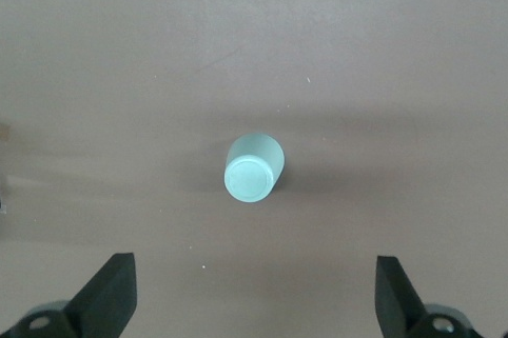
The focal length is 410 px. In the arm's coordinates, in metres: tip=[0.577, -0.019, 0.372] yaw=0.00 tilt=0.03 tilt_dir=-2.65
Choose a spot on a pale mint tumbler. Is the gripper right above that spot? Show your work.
Pale mint tumbler: pixel (255, 162)
Where the gripper would land: (284, 125)
Offset right in the picture ≈ -0.031 m
Offset up in the picture ≈ -0.029 m
Picture right, in the arm's axes = (cos(yaw), sin(yaw)) = (cos(0.00), sin(0.00)) = (1.000, 0.000)
Picture up, in the arm's axes = (-sin(yaw), cos(yaw)) = (0.000, 1.000)
Move = offset right * picture right + offset up * picture up = -0.031 * (1.000, 0.000) + (-0.029) * (0.000, 1.000) = (-0.031, -0.029) m
Target = tip + move = (0.577, -0.019) + (-0.031, -0.029) = (0.546, -0.048) m
Length of the move = sqrt((-0.031)^2 + (-0.029)^2) = 0.042 m
Lined up (within 0.02 m)? 0.042 >= 0.02, so no
